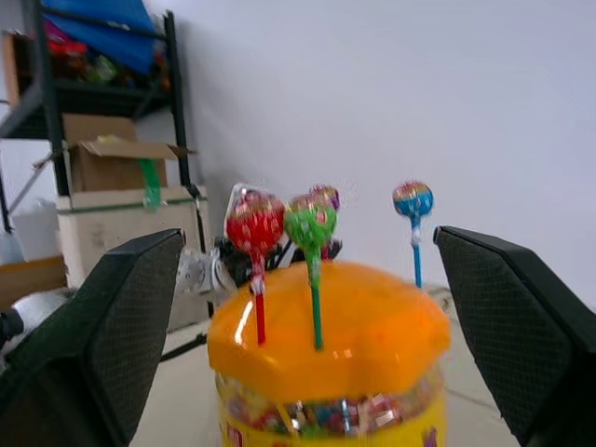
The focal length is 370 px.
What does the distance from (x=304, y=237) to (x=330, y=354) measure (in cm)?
6.0

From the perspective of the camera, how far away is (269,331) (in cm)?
20.0

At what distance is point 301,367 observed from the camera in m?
0.180

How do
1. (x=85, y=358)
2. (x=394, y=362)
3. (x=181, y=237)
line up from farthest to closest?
(x=394, y=362), (x=181, y=237), (x=85, y=358)

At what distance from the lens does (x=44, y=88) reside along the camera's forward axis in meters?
1.078

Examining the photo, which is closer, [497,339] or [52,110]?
[497,339]

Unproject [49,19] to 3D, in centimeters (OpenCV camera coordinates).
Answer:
(-74.1, -62.5, 110.8)

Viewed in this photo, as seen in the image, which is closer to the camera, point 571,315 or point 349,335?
point 571,315

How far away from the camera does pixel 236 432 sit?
0.208 m

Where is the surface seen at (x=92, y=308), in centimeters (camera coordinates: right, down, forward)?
(-3.3, 1.4, 6.1)

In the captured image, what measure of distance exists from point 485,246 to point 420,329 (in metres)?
0.129

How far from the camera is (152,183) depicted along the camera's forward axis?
109.6cm

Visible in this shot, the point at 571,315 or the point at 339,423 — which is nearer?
the point at 571,315

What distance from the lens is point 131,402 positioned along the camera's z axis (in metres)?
0.068

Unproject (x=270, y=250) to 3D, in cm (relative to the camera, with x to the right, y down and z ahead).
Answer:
(-1.1, 1.4, 18.4)

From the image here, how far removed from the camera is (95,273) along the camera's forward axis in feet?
0.228

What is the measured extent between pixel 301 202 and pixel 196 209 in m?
1.052

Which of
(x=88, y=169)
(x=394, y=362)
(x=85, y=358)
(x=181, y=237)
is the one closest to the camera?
(x=85, y=358)

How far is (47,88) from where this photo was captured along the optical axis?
3.545 feet

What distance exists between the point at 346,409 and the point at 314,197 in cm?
10.5

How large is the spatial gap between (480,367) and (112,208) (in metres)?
1.079

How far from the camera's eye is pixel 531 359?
0.211ft

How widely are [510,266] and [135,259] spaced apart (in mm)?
74
